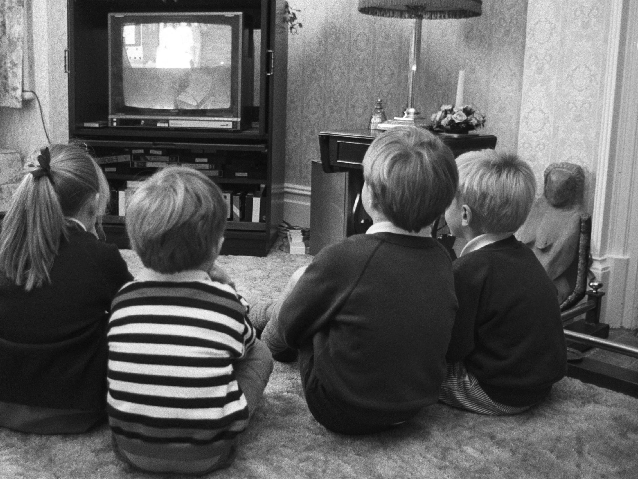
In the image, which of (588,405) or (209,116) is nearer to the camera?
(588,405)

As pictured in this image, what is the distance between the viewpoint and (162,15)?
3.43 meters

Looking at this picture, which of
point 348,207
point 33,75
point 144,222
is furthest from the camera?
point 33,75

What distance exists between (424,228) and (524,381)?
441 millimetres

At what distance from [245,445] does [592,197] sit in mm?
1644

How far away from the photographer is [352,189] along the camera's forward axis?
3.36 metres

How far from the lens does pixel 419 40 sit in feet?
10.4

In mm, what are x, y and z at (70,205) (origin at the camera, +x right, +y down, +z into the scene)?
(-536, -74, 1567)

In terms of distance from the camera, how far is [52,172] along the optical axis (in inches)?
60.1

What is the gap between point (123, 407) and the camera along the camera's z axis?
141cm

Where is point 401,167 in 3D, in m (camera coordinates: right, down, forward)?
(0.17, -0.15, 1.53)

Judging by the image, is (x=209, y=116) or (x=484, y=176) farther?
(x=209, y=116)

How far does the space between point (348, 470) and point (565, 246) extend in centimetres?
141

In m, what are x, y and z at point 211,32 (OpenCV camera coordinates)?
(-0.50, -0.97, 3.43)

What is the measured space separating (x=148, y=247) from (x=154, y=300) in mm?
101

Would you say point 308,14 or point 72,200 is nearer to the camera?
point 72,200

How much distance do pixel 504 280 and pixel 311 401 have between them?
1.65 ft

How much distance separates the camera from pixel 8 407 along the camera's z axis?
1.61m

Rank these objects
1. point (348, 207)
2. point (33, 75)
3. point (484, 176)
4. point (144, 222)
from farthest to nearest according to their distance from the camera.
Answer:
point (33, 75) > point (348, 207) > point (484, 176) > point (144, 222)

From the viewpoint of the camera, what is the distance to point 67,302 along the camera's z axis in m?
1.51

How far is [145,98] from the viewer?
3.57m

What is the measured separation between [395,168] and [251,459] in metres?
0.67

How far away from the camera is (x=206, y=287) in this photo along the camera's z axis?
55.2 inches
